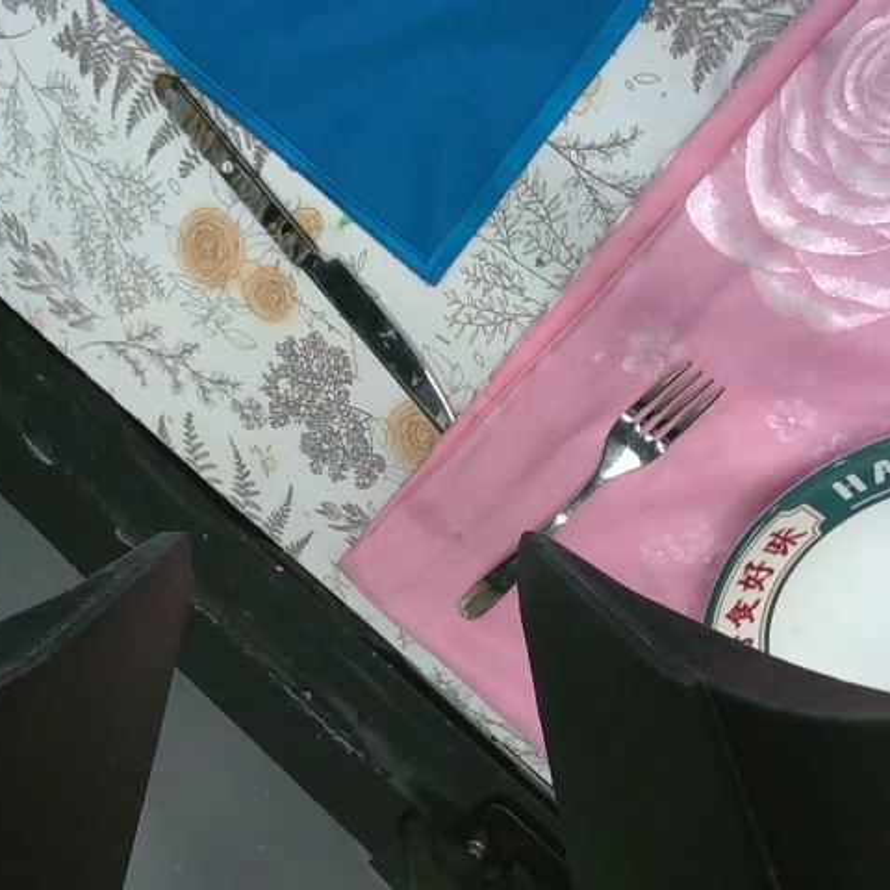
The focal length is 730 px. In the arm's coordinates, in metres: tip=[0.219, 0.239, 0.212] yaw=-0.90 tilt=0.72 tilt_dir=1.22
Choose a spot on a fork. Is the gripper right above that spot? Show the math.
Fork: at (640, 436)
Spot straight below the gripper: (540, 390)
Error right in the picture ≈ 0.041 m
Error up in the picture ≈ -0.018 m
Picture right, in the arm's axes = (cos(yaw), sin(yaw)) = (cos(-0.90), sin(-0.90)) = (0.622, -0.783)
Picture up, in the arm's axes = (-sin(yaw), cos(yaw)) = (0.783, 0.622)
Move = error right × picture right + error up × picture up = 0.041 × (0.622, -0.783) + (-0.018) × (0.783, 0.622) = (0.011, -0.043) m
Goal = tip + move = (0.219, 0.239) + (0.011, -0.043) = (0.230, 0.196) m
Distance to move = √(0.011² + (-0.043)²) = 0.044 m
Lined up (within 0.02 m)? 0.044 ≥ 0.02, so no
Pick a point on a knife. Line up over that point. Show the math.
Knife: at (334, 279)
Spot straight below the gripper: (540, 390)
Error right in the picture ≈ -0.101 m
Error up in the picture ≈ 0.045 m
Picture right, in the arm's axes = (cos(yaw), sin(yaw)) = (cos(-0.90), sin(-0.90)) = (0.622, -0.783)
Picture up, in the arm's axes = (-sin(yaw), cos(yaw)) = (0.783, 0.622)
Move = error right × picture right + error up × picture up = -0.101 × (0.622, -0.783) + 0.045 × (0.783, 0.622) = (-0.028, 0.107) m
Goal = tip + move = (0.219, 0.239) + (-0.028, 0.107) = (0.191, 0.346) m
Distance to move = √((-0.028)² + 0.107²) = 0.111 m
Lined up before moving (within 0.02 m)? 0.111 ≥ 0.02, so no
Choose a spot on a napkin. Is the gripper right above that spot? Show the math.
Napkin: at (779, 260)
Spot straight below the gripper: (540, 390)
Error right in the picture ≈ 0.083 m
Error up in the picture ≈ 0.054 m
Picture right, in the arm's axes = (cos(yaw), sin(yaw)) = (cos(-0.90), sin(-0.90)) = (0.622, -0.783)
Picture up, in the arm's axes = (-sin(yaw), cos(yaw)) = (0.783, 0.622)
Move = error right × picture right + error up × picture up = 0.083 × (0.622, -0.783) + 0.054 × (0.783, 0.622) = (0.094, -0.031) m
Goal = tip + move = (0.219, 0.239) + (0.094, -0.031) = (0.313, 0.208) m
Distance to move = √(0.094² + (-0.031)²) = 0.099 m
Lined up (within 0.02 m)? 0.099 ≥ 0.02, so no
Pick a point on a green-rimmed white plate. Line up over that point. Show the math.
Green-rimmed white plate: at (833, 584)
Spot straight below the gripper: (540, 390)
Error right in the picture ≈ 0.119 m
Error up in the picture ≈ -0.070 m
Picture right, in the arm's axes = (cos(yaw), sin(yaw)) = (cos(-0.90), sin(-0.90)) = (0.622, -0.783)
Picture up, in the arm's axes = (-sin(yaw), cos(yaw)) = (0.783, 0.622)
Move = error right × picture right + error up × picture up = 0.119 × (0.622, -0.783) + (-0.070) × (0.783, 0.622) = (0.019, -0.137) m
Goal = tip + move = (0.219, 0.239) + (0.019, -0.137) = (0.238, 0.102) m
Distance to move = √(0.019² + (-0.137)²) = 0.138 m
Lined up before moving (within 0.02 m)? 0.138 ≥ 0.02, so no
